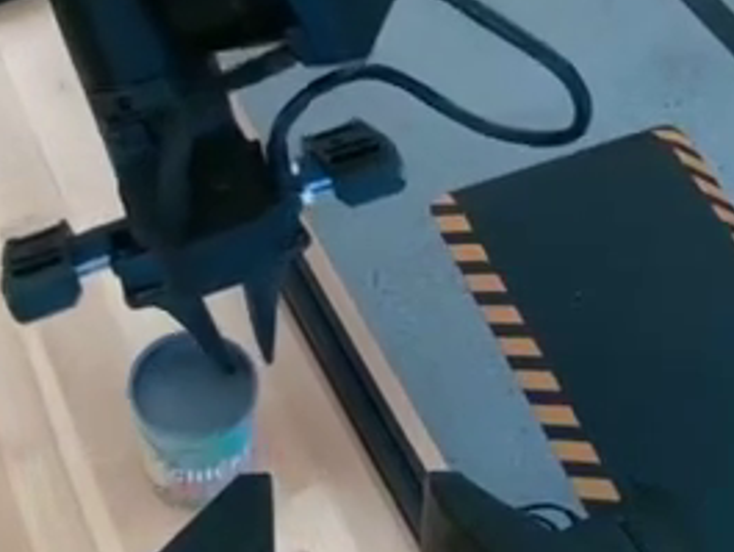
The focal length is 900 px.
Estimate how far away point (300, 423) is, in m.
0.523
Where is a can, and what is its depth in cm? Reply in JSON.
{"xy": [192, 398], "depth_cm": 44.0}
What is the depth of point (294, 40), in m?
0.308
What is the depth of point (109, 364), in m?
0.542
